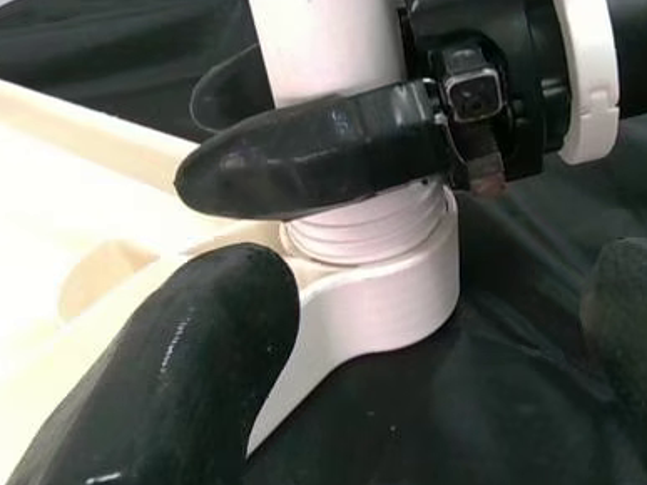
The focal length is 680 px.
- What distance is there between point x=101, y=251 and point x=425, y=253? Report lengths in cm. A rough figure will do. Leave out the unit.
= 10
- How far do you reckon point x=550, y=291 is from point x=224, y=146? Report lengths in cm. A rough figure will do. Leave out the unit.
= 12
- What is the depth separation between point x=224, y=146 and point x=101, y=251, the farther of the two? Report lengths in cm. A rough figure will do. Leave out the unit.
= 5
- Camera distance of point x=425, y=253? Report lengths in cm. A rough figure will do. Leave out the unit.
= 20
